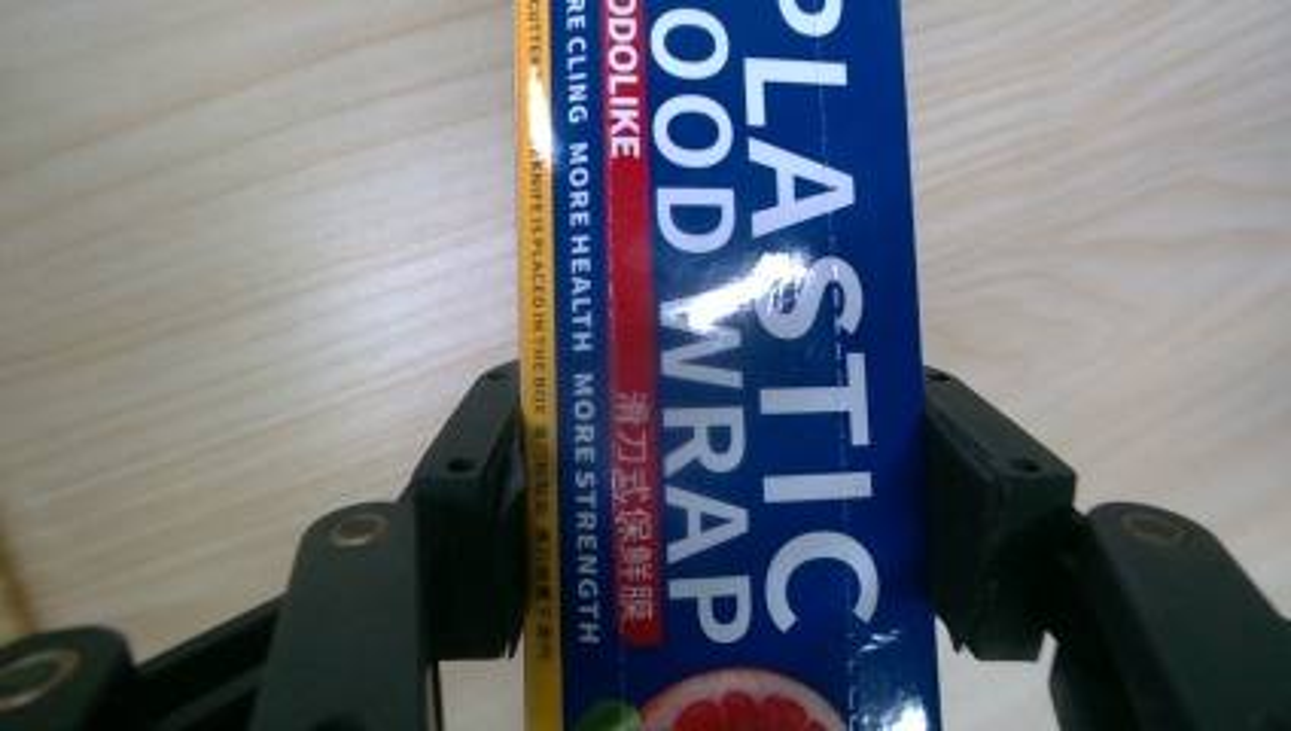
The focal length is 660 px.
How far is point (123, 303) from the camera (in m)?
0.151
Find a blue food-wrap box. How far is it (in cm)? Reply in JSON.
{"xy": [723, 391], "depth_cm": 8.7}
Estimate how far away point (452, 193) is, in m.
0.162
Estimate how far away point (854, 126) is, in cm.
9.3
